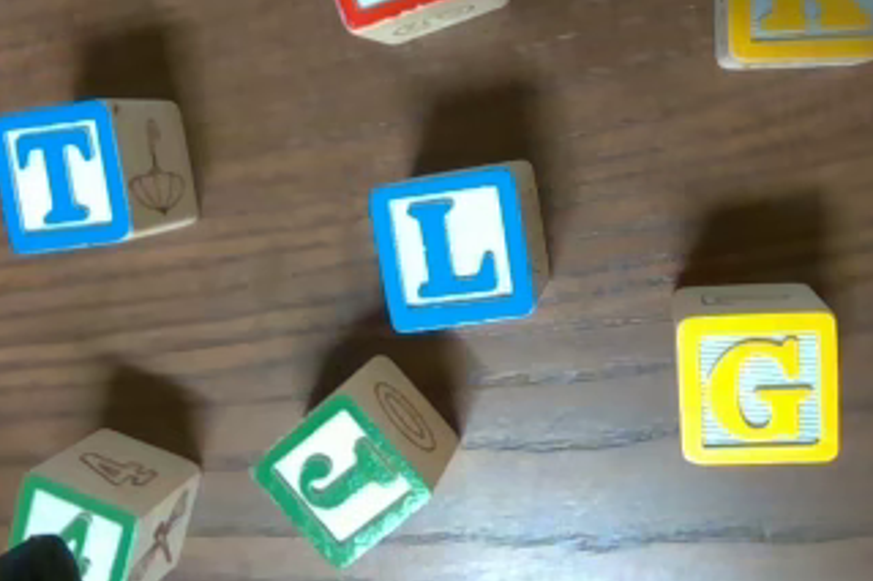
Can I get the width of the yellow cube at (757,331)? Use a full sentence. For the yellow cube at (757,331), the width is 0.030 m.
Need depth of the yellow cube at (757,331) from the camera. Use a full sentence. In this image, the depth of the yellow cube at (757,331) is roughly 0.170 m.
